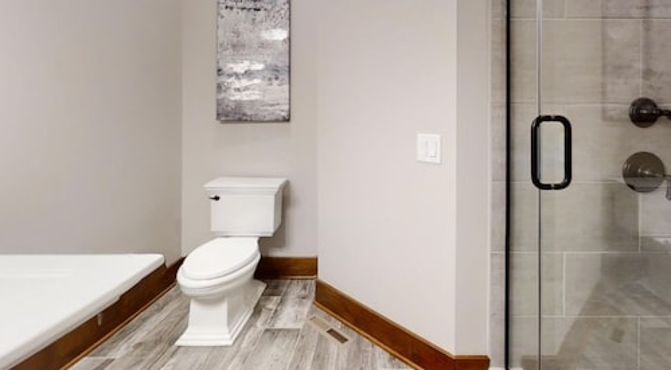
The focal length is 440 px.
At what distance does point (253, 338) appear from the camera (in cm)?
235

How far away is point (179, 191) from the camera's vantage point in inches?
130

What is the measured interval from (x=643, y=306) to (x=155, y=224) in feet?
8.53

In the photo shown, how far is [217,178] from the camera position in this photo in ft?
10.9

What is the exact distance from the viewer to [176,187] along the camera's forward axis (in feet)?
10.7

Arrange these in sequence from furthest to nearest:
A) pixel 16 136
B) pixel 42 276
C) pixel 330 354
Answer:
pixel 330 354
pixel 16 136
pixel 42 276

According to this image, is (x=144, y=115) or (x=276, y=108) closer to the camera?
(x=144, y=115)

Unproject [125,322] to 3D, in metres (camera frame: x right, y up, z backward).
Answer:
(-1.16, -0.76, -2.59)

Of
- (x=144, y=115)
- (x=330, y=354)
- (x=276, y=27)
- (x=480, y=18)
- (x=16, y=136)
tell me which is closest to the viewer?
(x=16, y=136)

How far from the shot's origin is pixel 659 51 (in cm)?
137

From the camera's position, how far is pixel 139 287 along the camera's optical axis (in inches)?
113

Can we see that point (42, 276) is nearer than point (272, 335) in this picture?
Yes

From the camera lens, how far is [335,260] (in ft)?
8.54

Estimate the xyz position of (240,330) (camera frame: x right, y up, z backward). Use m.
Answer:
(-0.50, -0.77, -2.43)

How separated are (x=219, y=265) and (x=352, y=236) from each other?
0.71 metres

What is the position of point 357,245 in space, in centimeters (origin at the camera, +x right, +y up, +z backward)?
(12, -33, -242)

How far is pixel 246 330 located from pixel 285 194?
3.66 ft

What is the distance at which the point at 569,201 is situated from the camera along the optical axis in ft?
5.24

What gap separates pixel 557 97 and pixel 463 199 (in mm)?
536

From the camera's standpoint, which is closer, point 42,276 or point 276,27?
point 42,276

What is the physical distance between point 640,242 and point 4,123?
211cm

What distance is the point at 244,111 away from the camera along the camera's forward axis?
327cm

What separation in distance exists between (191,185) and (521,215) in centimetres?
242
